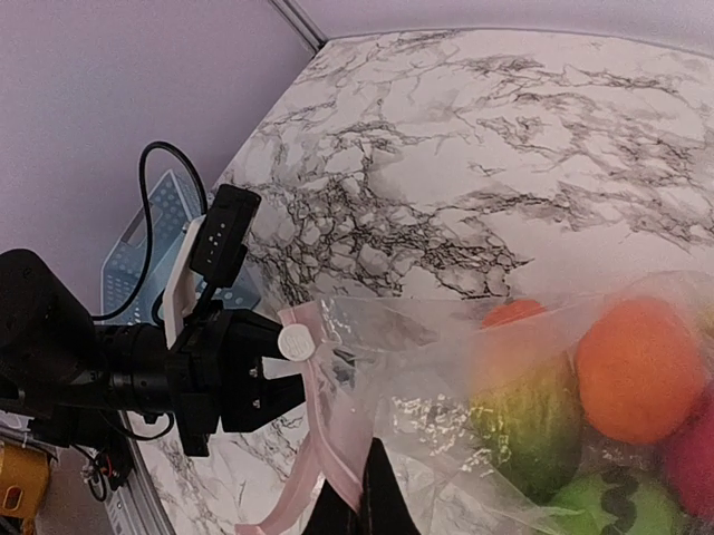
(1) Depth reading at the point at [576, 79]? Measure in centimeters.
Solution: 29.6cm
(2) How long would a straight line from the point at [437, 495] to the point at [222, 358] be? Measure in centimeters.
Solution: 17.6cm
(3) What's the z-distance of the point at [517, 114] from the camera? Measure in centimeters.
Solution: 32.0cm
